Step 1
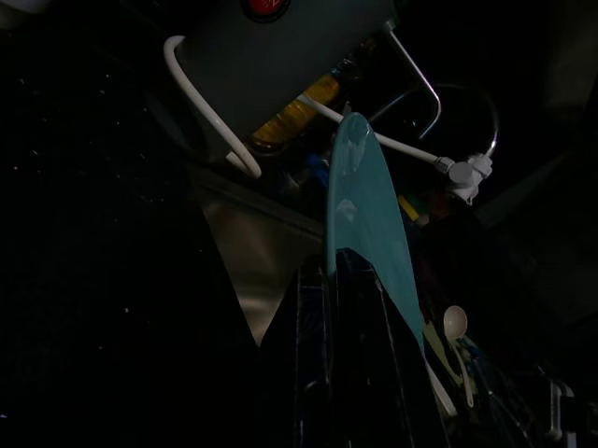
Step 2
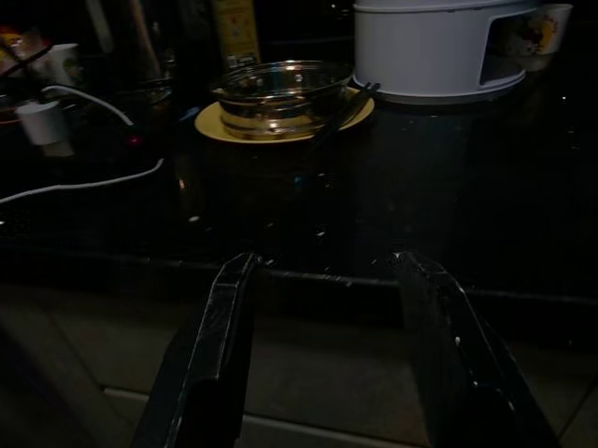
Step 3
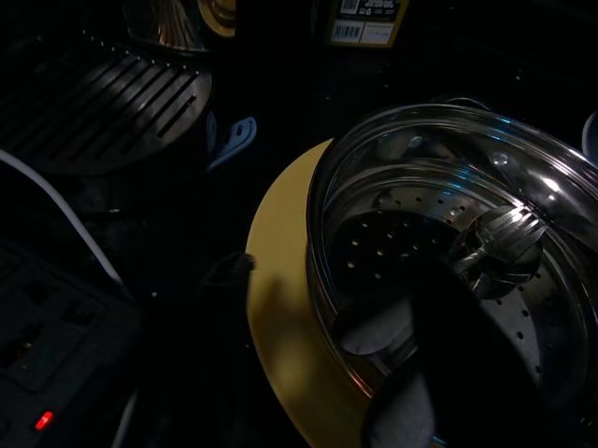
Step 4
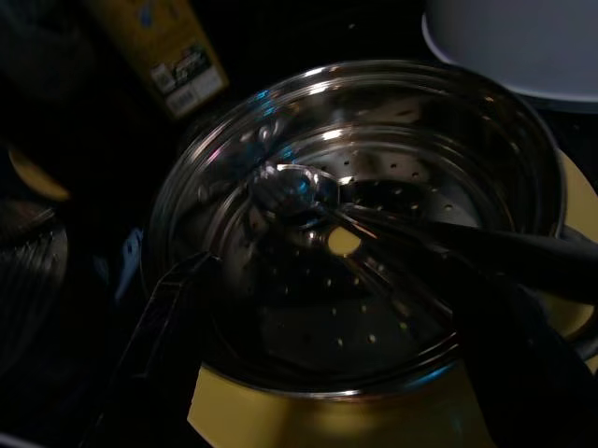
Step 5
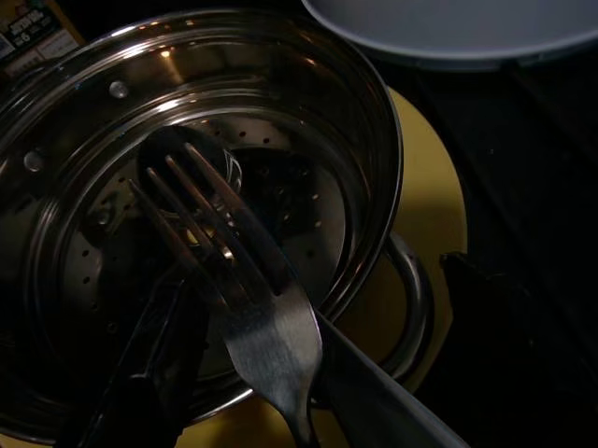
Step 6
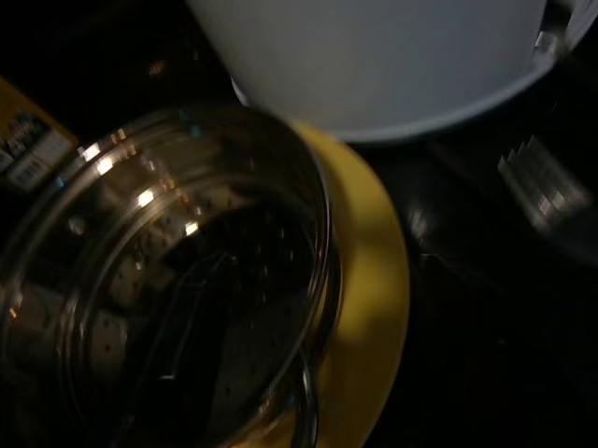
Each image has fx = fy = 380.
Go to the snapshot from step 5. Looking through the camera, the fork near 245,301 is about 3.4 in away.
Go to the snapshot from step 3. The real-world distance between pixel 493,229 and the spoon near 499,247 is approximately 0.4 in.
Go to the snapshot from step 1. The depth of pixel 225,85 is 14.0 in.
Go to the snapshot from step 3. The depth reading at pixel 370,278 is 8.0 in.
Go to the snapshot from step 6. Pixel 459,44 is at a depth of 6.4 in.
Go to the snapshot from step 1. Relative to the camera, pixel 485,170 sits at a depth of 19.6 in.
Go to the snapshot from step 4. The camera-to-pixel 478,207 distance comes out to 7.4 in.
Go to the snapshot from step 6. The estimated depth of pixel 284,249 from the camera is 5.9 in.
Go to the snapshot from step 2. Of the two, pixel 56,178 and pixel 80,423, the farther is pixel 80,423.
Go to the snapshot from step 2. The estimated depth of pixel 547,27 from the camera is 21.7 in.
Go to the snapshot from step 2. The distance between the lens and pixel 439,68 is 18.6 in.
